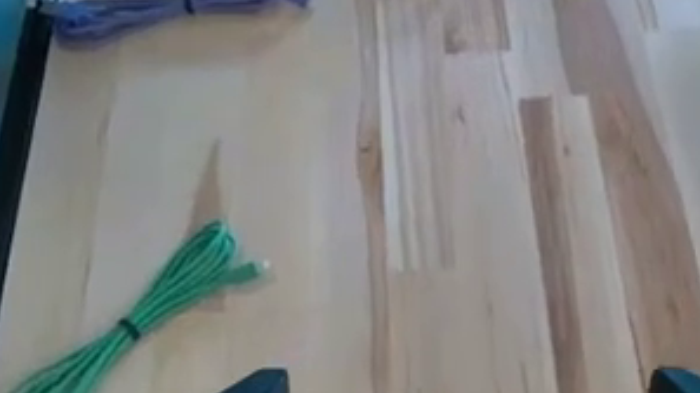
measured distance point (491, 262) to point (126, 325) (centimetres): 20.8
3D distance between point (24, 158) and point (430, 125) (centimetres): 26.0
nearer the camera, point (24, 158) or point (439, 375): point (439, 375)
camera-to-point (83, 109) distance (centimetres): 52.3
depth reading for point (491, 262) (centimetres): 43.1
